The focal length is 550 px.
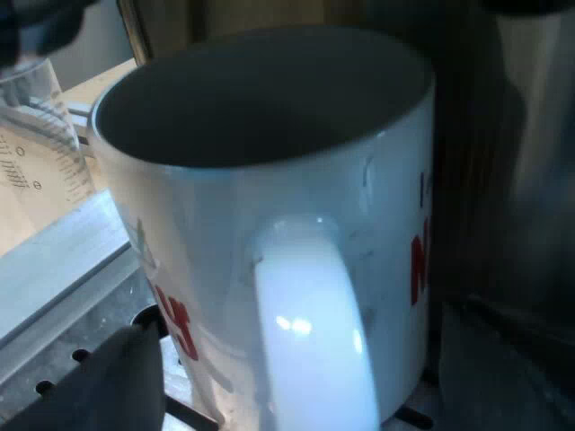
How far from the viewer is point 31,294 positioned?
232mm

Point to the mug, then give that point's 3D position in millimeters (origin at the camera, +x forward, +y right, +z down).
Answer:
(269, 179), at (103, -5, -9)

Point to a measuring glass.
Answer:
[36,144]

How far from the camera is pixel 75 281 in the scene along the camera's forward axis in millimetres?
235

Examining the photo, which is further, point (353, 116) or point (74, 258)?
point (74, 258)

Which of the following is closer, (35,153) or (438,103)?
(438,103)

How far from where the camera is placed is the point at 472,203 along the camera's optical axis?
17.3cm

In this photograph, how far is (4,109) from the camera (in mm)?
286

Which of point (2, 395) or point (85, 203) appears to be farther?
point (85, 203)

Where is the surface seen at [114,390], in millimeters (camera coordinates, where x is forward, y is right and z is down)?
(90, -30, 27)

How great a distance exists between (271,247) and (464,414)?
0.049 m

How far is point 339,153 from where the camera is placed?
0.340 ft

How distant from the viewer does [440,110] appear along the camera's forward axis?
0.161 meters

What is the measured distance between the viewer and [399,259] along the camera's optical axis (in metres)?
0.130

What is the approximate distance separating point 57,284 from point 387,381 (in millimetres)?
153

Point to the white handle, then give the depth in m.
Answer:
(314, 323), 0.093 m

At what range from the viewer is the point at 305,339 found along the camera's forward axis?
9.2 cm

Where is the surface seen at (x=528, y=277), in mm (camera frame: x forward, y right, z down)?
(178, 75, 17)

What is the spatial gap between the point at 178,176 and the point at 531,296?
13.0 centimetres

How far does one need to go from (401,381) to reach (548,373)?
8.2cm
